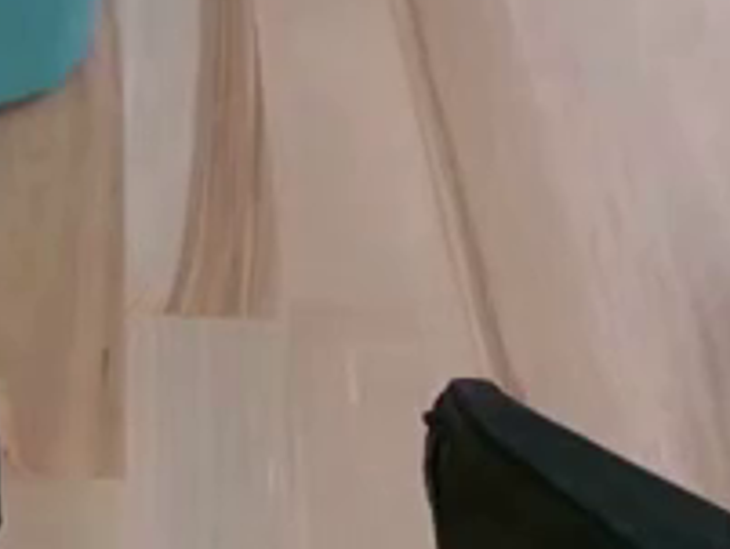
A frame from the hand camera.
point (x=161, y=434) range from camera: 29.4 cm
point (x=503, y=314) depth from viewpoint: 33.6 cm
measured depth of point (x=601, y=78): 40.4 cm
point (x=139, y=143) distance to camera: 35.2 cm
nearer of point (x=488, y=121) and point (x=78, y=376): point (x=78, y=376)
